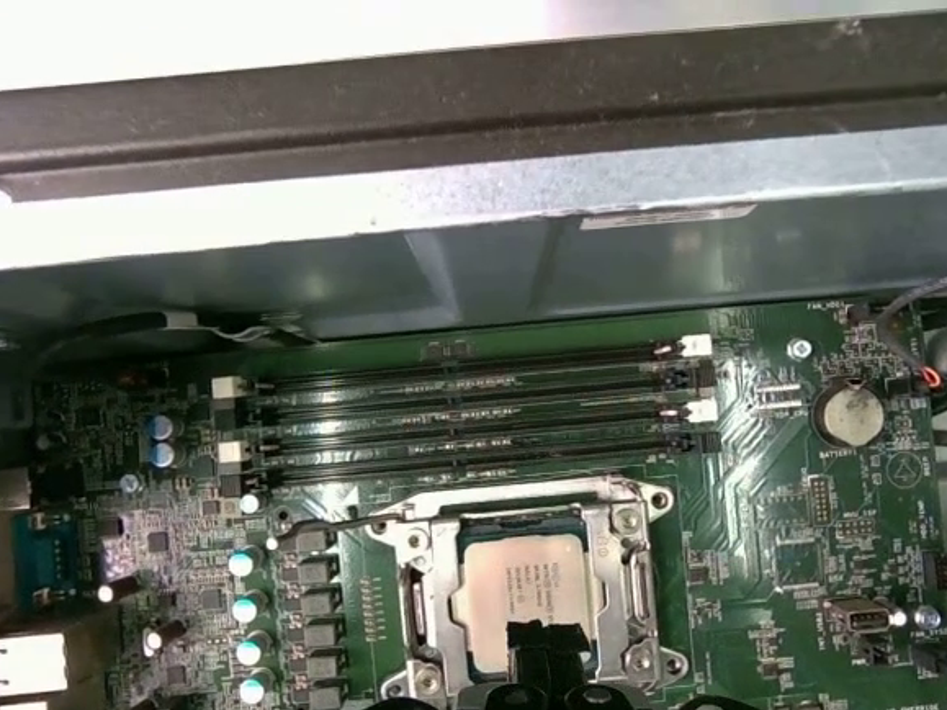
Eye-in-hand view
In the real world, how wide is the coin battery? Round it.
2 centimeters.
